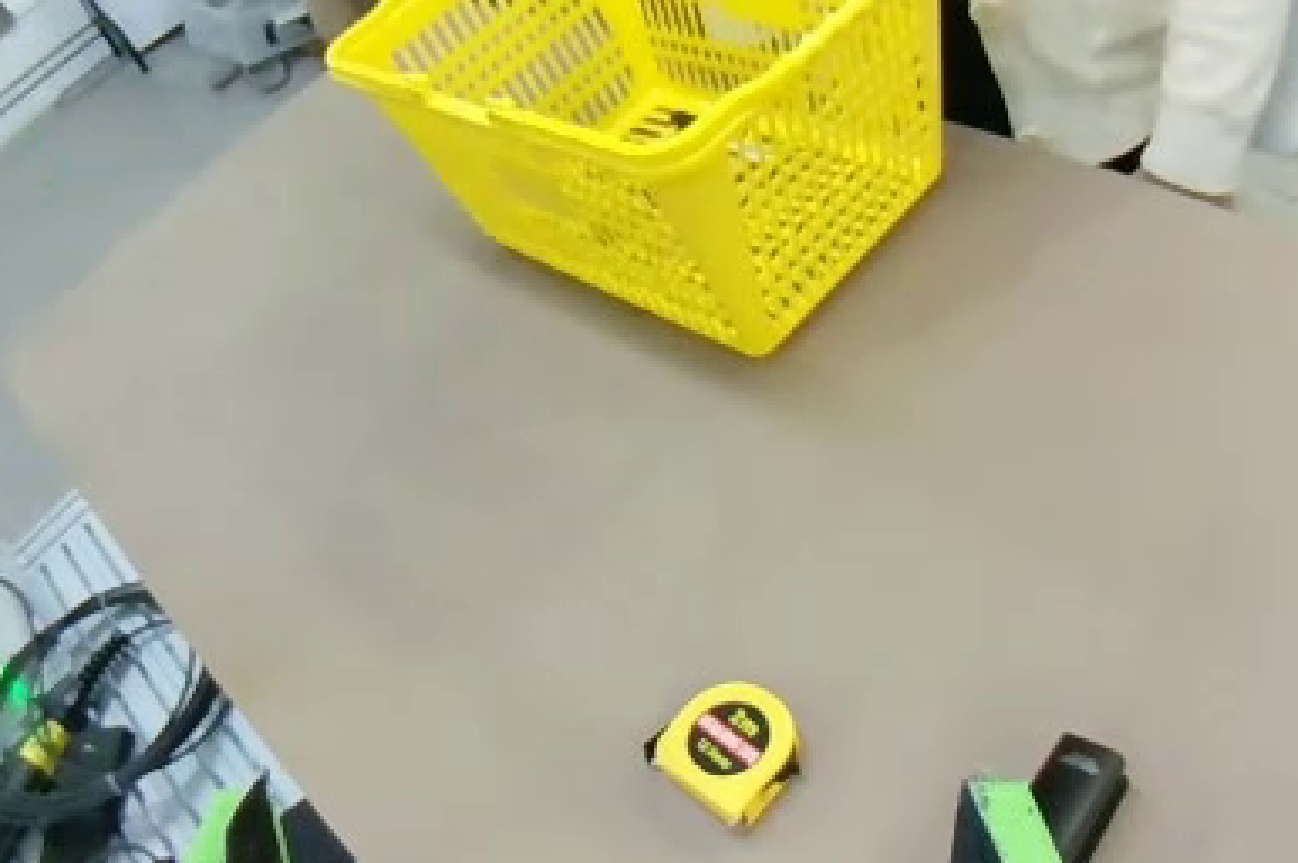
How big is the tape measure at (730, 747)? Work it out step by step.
Physical span ≈ 5.8 cm
Opposite edges: (693, 793), (775, 695)
Apparent span = sqrt((775 - 693)^2 + (793 - 695)^2) = 128 px
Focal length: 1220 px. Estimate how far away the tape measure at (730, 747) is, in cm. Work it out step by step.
Distance = focal length * physical span / apparent span = 1220 * 5.8 / 128 = 55.3 cm
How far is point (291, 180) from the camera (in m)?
1.081
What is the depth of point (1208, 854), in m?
0.440
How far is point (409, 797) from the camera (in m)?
0.603
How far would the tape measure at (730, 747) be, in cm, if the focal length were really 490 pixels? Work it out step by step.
Distance = focal length * physical span / apparent span = 490 * 5.8 / 128 = 22.2 cm
